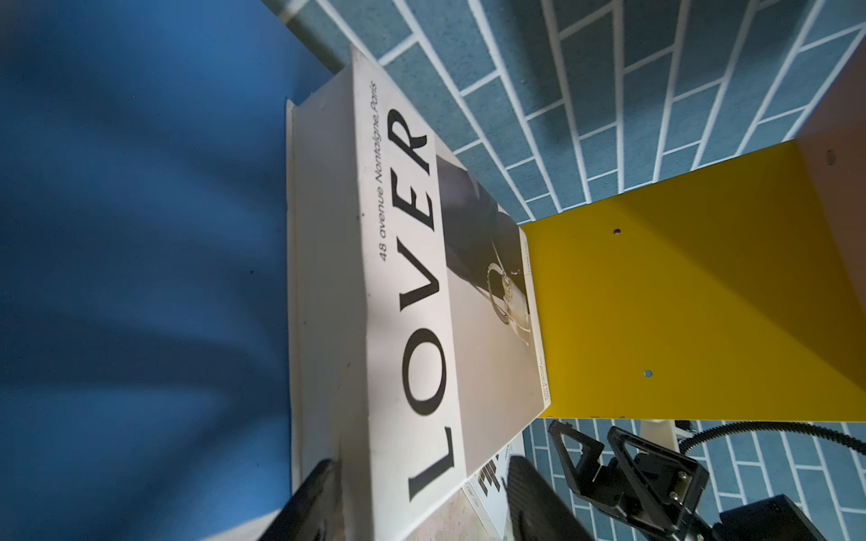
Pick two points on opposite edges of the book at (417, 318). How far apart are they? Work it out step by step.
Physical size ~ 17.0 cm
Endpoints: (411, 104), (423, 519)
Apparent size = sqrt((423 - 411)**2 + (519 - 104)**2) = 415 px
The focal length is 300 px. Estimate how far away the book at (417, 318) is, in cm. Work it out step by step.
Depth = focal length * physical size / apparent size = 300 * 17.0 / 415 = 12.3 cm
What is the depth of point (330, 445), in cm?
10.3
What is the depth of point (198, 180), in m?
0.102
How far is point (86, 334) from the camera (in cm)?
7.5
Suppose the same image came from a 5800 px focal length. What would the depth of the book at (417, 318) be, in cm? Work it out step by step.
Depth = focal length * physical size / apparent size = 5800 * 17.0 / 415 = 237.6 cm
